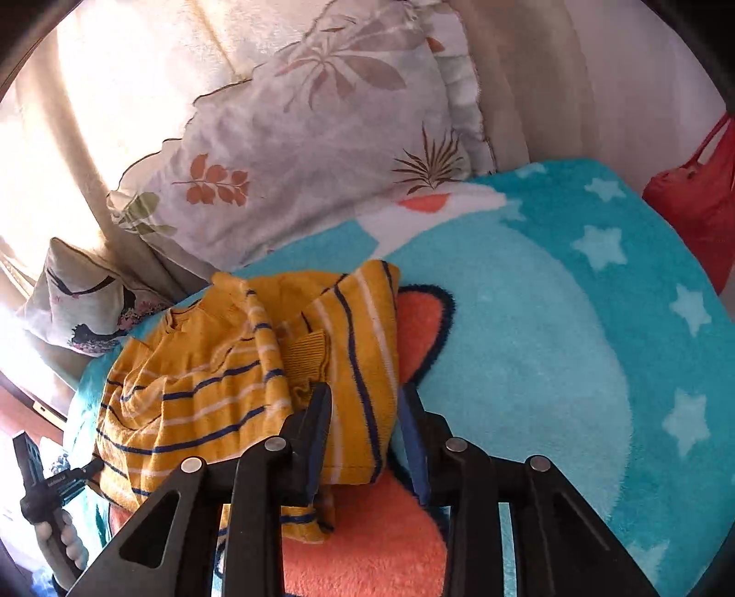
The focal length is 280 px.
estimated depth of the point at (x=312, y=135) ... 231mm
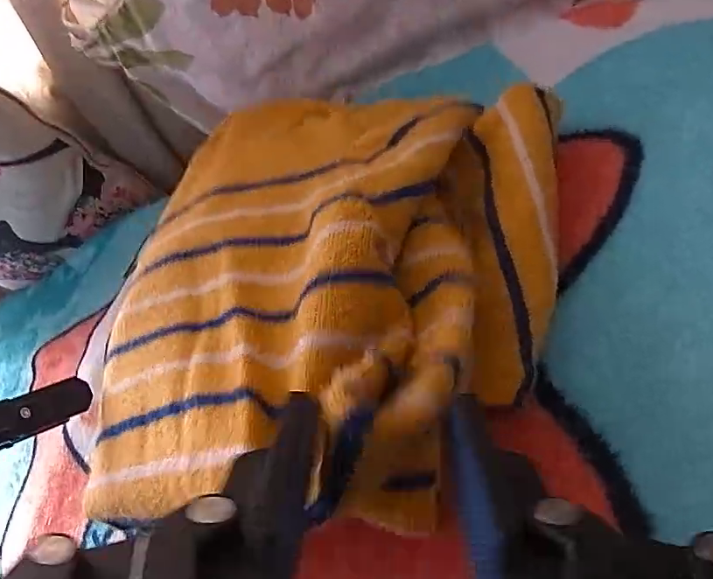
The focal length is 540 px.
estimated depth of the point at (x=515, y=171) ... 219mm
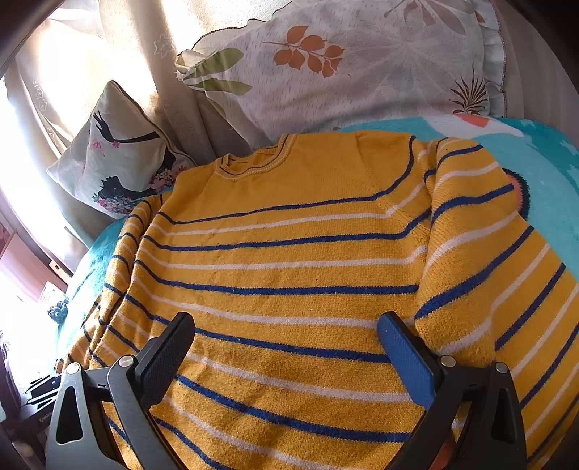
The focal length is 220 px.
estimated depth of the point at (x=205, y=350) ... 136mm
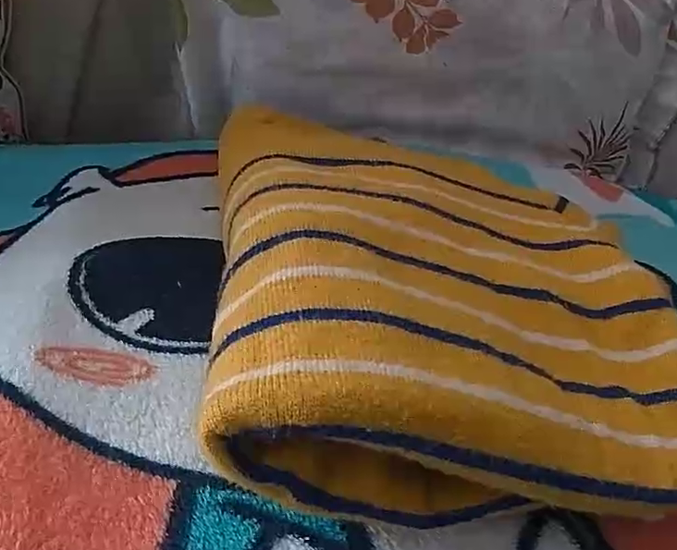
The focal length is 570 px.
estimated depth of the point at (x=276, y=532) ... 169mm
